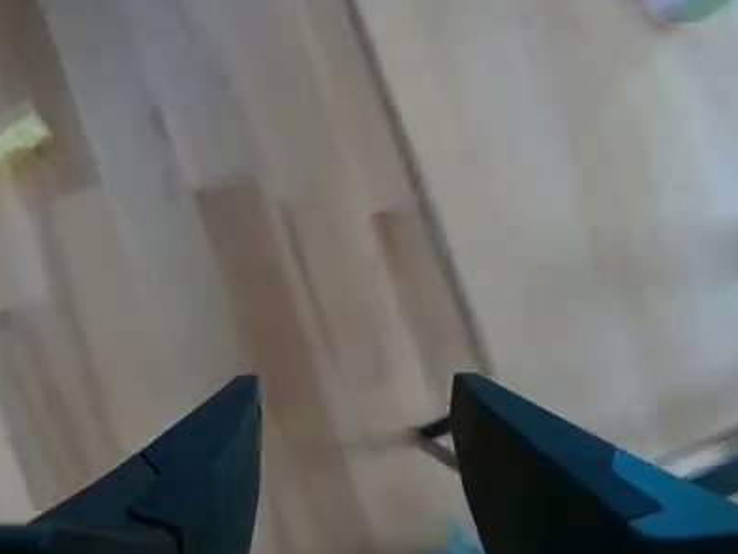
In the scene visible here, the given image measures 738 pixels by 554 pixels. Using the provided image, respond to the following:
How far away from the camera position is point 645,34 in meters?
0.228

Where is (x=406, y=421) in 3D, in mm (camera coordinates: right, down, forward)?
(20, 82, 347)

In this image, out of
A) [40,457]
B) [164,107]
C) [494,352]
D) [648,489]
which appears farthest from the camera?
[164,107]

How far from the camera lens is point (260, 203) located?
0.338 meters

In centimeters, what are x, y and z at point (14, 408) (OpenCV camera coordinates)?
(-18.6, 6.9, 29.9)

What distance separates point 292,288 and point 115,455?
13.1 centimetres

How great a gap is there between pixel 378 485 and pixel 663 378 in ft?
0.576

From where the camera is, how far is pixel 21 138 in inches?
12.13

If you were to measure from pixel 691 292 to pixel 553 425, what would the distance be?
16.5cm

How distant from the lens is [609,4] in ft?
0.743

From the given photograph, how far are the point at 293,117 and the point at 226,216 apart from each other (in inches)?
2.73

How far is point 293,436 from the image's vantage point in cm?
33.2

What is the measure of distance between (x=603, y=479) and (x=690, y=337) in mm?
176

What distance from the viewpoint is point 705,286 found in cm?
22.5

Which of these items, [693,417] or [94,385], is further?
[94,385]

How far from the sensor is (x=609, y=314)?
21.6 cm

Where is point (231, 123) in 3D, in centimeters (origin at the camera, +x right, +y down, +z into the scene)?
(-7.8, -8.6, 33.9)

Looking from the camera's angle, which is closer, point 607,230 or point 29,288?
point 607,230

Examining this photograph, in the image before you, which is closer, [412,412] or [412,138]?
[412,138]

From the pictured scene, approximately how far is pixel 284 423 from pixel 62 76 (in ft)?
0.742

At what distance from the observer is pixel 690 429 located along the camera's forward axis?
0.720 feet

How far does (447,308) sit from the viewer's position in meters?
0.359

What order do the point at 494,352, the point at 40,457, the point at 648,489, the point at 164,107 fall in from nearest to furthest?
the point at 648,489
the point at 494,352
the point at 40,457
the point at 164,107
